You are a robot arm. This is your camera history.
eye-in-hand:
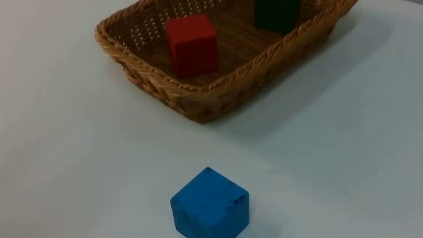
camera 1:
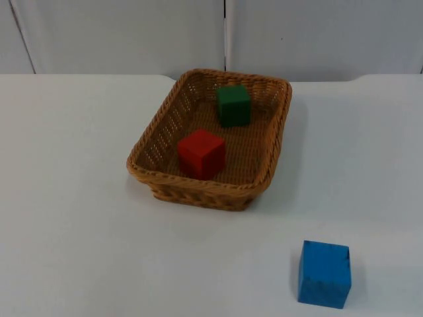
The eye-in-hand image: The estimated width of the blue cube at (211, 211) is 2.7 in.
